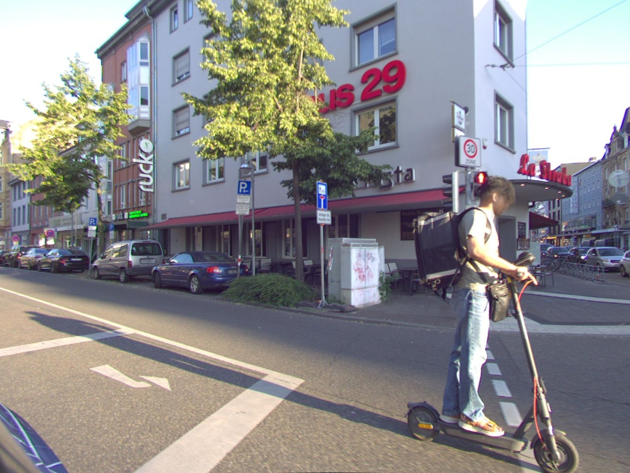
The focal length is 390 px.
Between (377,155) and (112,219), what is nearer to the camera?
(377,155)

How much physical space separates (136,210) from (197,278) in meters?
16.4

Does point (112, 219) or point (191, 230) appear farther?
point (112, 219)

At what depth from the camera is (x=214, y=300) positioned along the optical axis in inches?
459

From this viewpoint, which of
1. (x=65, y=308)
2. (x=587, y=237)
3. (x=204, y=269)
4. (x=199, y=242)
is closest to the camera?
(x=65, y=308)

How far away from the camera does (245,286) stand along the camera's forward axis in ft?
36.4

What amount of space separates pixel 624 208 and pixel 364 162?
66.5 metres

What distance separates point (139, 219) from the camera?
1034 inches

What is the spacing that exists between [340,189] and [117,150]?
57.8 ft

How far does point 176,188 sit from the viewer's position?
23.6 meters

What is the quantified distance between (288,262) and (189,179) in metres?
9.63

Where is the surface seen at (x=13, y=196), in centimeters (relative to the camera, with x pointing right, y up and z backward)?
(-3876, 495, -5240)

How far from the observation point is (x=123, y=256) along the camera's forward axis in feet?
56.4

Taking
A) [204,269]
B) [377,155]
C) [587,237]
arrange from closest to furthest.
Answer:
[204,269], [377,155], [587,237]

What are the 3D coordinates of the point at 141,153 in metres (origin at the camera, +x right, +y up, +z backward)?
(-10.58, 4.91, -24.53)

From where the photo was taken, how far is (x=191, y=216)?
2202 cm

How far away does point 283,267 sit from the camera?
660 inches

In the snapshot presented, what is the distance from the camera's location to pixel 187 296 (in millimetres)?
12761

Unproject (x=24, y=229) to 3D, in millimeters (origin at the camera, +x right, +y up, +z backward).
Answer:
(-34313, 820, -48205)

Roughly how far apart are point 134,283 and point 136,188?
11051 millimetres

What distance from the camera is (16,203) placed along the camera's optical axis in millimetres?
50906

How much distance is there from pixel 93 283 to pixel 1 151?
51857 mm

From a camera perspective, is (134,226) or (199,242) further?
(134,226)
